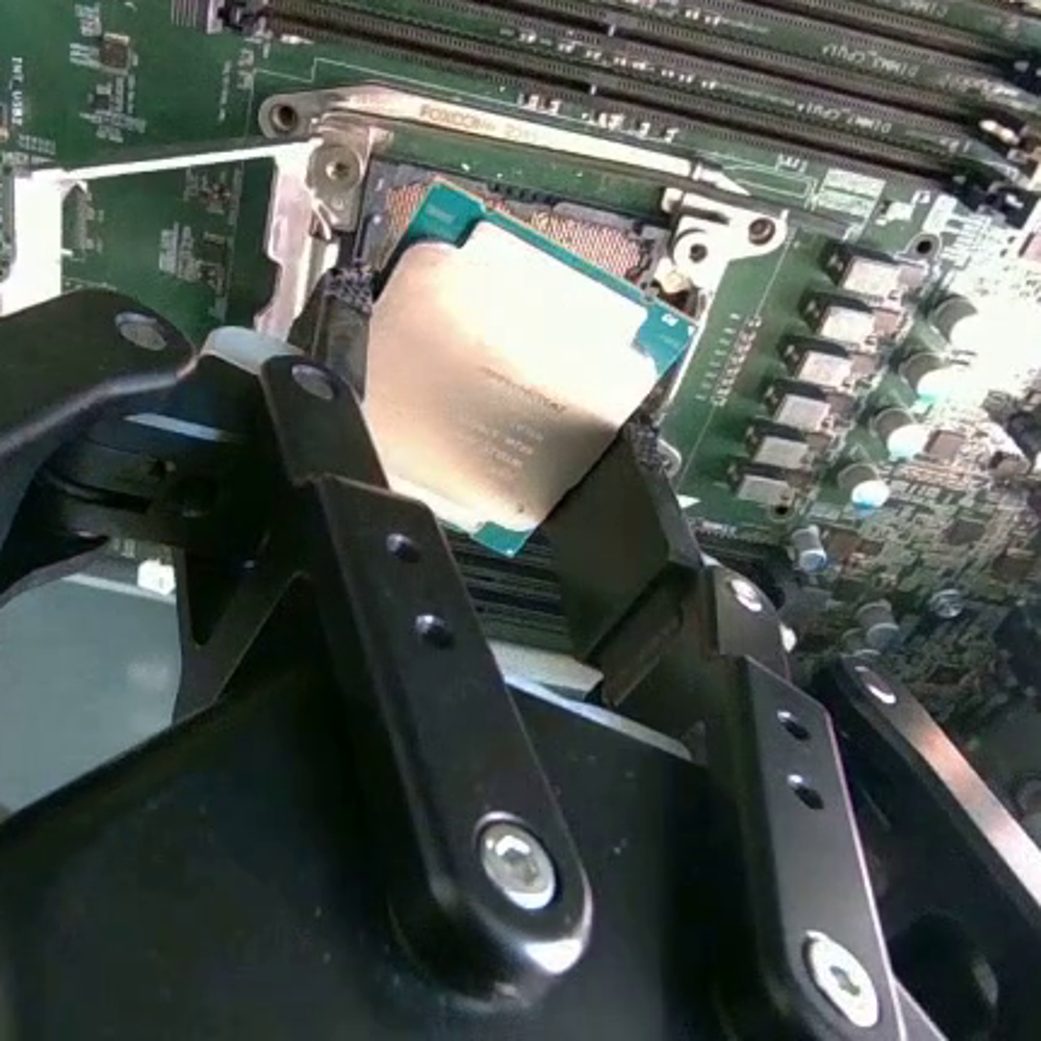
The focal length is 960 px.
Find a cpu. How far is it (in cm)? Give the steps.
Pixel: (518, 365)
Edge pixels: (363, 300), (606, 444)
Span in the image = √((606 - 363)² + (444 - 300)²) = 282 px
True span ≈ 4.4 cm
Distance = focal length · true span / span in the image = 960 · 4.4 / 282 = 15.0 cm
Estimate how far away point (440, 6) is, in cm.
16.3
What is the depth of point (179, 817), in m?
0.061
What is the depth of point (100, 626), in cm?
22.8
